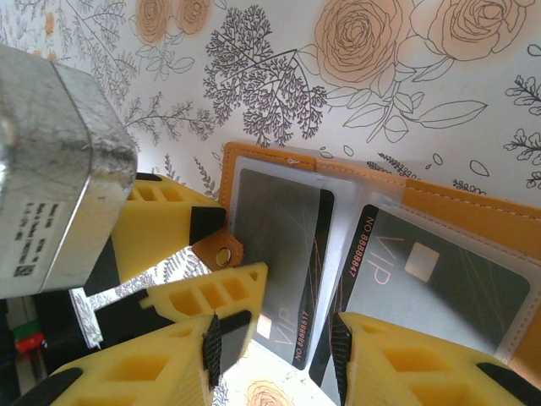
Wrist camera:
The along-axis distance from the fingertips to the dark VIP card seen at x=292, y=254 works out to 0.058 m.
